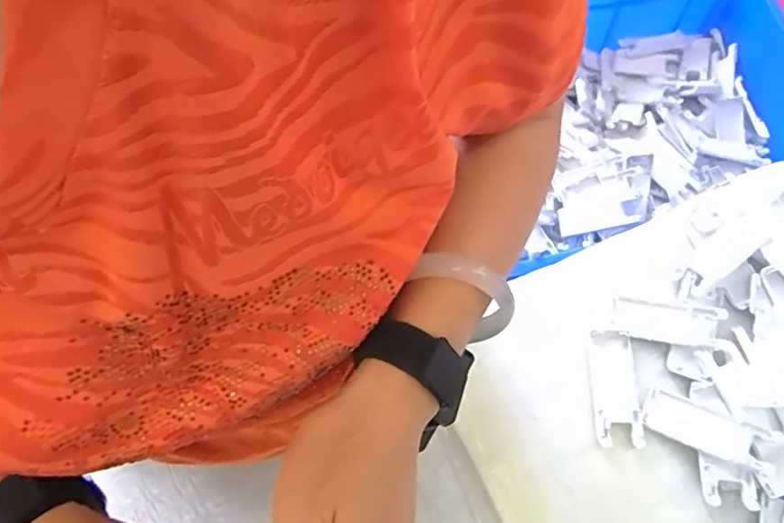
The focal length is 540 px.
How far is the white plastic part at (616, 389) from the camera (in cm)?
49.6
